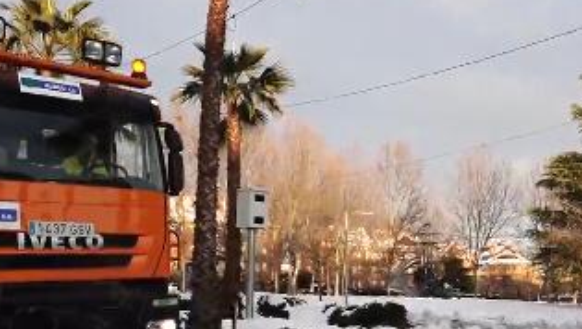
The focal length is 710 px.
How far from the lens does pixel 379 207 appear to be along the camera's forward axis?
51.8m

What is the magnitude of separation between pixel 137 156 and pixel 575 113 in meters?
30.6

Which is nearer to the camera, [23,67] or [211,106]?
[23,67]

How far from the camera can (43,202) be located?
205 inches

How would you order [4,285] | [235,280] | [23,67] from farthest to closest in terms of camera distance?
[235,280], [23,67], [4,285]

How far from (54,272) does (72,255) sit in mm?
201

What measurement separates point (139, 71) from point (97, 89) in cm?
72

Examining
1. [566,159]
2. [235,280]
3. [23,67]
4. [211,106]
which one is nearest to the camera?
[23,67]

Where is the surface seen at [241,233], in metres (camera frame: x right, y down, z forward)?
(-1.67, 2.33, 23.32)

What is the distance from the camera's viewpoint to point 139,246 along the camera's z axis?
5.82 m

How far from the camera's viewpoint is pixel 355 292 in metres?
51.6

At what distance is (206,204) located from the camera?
14080 millimetres

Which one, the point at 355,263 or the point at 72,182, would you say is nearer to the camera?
the point at 72,182

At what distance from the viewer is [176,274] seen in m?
6.73

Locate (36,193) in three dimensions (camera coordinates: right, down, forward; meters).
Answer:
(-1.89, 0.22, 5.20)

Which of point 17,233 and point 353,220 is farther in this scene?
point 353,220

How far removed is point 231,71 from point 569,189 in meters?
17.5

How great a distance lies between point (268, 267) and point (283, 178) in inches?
271

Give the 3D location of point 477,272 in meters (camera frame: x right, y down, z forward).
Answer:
(13.06, 7.63, 49.11)

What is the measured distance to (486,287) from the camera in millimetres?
48807

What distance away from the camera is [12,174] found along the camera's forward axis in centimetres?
518

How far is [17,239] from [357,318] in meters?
11.6

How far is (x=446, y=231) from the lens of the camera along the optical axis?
2106 inches
